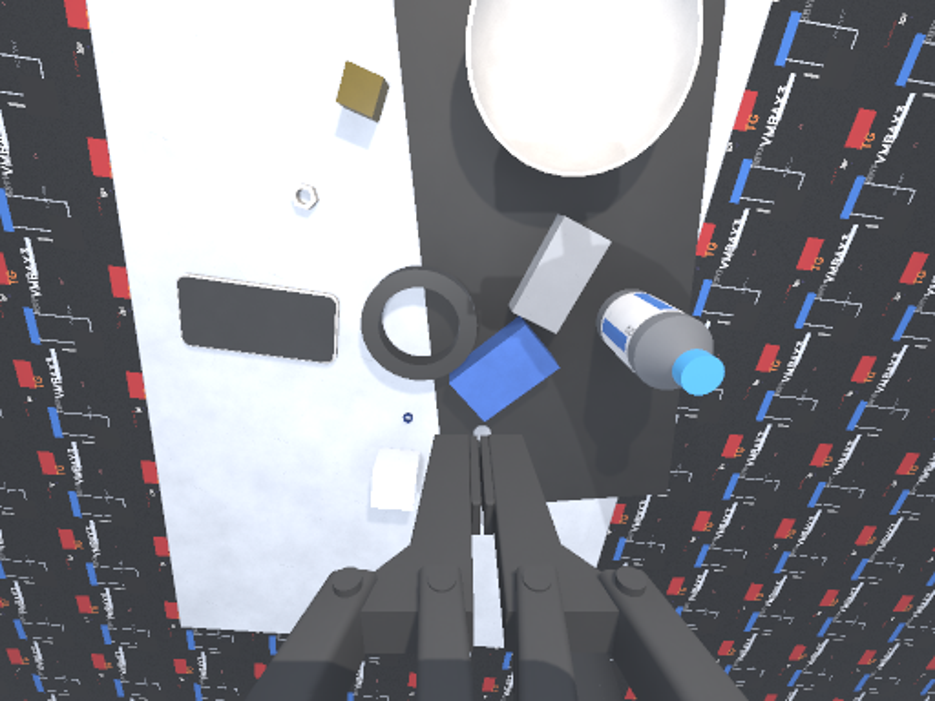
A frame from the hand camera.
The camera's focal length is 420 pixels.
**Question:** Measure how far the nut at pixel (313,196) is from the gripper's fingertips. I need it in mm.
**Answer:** ~325 mm

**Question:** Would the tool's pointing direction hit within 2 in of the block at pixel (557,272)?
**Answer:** no

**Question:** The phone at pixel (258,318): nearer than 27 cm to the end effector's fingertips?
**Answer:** no

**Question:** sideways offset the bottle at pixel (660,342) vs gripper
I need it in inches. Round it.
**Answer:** right by 6 in

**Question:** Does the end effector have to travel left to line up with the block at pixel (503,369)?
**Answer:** no

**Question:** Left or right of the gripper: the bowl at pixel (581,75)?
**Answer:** right

